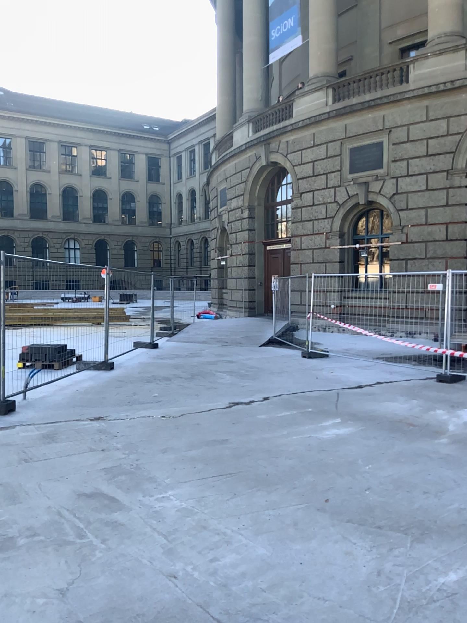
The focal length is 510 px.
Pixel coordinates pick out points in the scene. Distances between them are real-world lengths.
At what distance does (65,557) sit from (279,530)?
4.28 feet

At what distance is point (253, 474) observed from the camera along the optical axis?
424cm

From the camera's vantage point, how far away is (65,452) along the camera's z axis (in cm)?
466

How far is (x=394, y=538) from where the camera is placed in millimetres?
3201

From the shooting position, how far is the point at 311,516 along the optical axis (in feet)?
11.4

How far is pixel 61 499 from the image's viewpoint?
3684 millimetres

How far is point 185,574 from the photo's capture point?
9.03 ft

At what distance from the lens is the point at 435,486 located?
157 inches

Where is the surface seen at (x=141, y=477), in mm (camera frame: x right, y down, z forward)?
(-741, 1397, 4137)

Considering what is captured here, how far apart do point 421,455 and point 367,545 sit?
1.86m

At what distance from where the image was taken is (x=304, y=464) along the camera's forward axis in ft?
14.7

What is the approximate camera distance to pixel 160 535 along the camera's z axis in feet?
10.4

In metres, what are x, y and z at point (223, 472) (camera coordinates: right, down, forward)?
(-0.07, 1.41, 4.28)

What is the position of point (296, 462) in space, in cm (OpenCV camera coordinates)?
(57, 141, 455)
